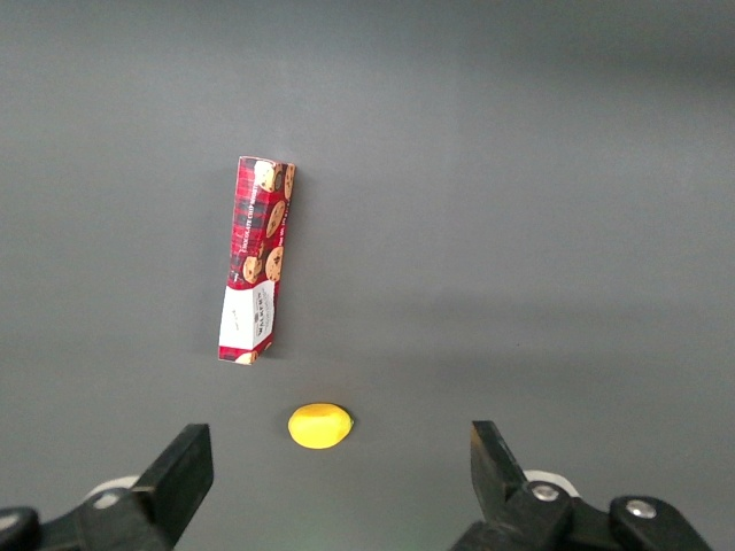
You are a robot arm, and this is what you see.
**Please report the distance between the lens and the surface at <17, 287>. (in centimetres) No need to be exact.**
57

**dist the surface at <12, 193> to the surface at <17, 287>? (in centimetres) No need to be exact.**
12

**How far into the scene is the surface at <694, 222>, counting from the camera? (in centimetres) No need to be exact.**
57

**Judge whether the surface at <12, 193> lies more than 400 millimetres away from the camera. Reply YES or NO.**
YES

